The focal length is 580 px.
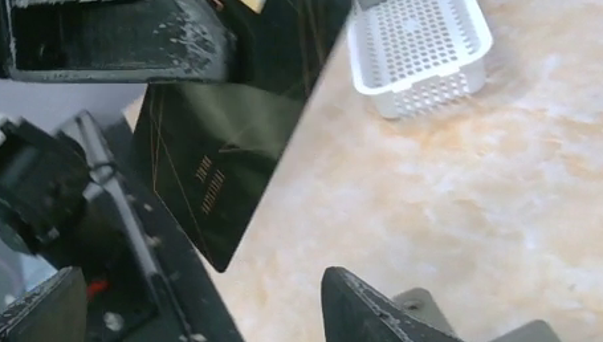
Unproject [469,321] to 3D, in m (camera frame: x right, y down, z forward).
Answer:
(0.097, 0.088, 0.348)

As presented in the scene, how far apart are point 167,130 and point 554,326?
258mm

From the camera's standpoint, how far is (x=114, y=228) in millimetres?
506

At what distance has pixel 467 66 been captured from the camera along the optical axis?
45.3 centimetres

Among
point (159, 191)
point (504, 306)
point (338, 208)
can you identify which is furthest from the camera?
point (338, 208)

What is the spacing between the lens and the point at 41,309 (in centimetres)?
10.2

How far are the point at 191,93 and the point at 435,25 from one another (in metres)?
0.444

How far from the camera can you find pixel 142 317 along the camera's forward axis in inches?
17.29

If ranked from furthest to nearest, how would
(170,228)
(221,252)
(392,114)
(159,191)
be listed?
(170,228)
(392,114)
(159,191)
(221,252)

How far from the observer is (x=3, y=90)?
684 mm

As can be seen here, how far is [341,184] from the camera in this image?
0.466 m

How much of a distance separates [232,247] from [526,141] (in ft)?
1.065

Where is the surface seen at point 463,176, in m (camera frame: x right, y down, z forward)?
(0.112, 0.005, 0.425)

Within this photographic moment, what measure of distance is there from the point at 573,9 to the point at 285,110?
1.457ft

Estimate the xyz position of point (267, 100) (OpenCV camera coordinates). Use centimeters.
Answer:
(-0.9, -1.7, 13.8)

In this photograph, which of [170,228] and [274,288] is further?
[170,228]

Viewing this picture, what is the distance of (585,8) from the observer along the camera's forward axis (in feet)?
1.636

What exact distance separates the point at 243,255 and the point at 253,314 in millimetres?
60

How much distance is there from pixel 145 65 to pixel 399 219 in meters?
0.295

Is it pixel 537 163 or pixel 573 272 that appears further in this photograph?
pixel 537 163

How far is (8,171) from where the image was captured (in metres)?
0.404

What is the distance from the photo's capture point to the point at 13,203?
0.393 metres

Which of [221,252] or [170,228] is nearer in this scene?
[221,252]
